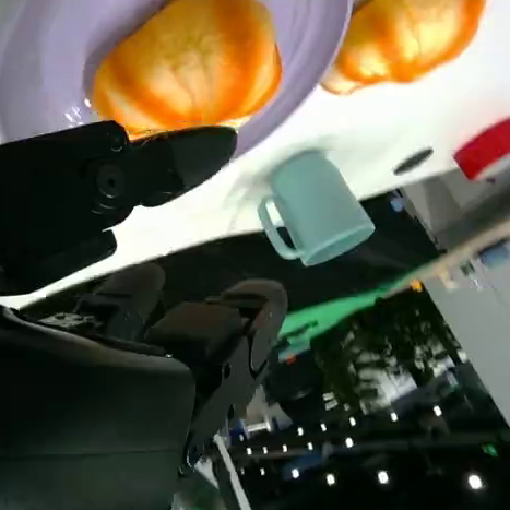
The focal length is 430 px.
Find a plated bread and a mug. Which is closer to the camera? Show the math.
Plated bread: pixel (187, 61), depth: about 19.3 cm
Mug: pixel (318, 217), depth: about 40.0 cm
Comparison: 19.3 < 40.0
Closer to the camera: plated bread
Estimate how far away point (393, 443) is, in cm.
418.2
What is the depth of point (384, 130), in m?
0.453
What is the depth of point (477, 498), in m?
3.724
